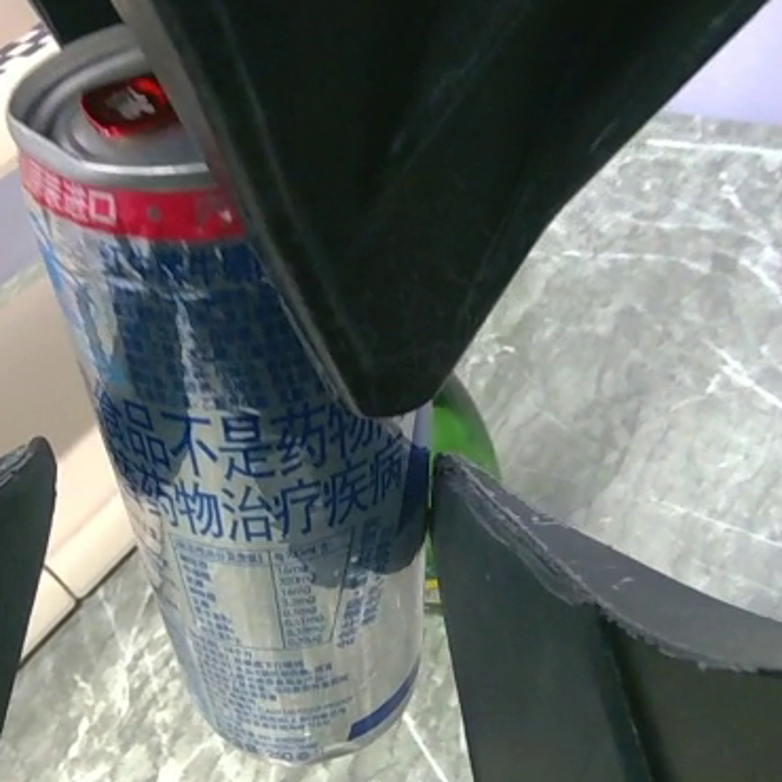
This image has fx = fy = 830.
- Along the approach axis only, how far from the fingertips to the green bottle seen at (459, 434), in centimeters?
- 9.6cm
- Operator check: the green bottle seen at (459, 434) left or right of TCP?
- Right
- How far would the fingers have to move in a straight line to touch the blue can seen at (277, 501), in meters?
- 0.039m
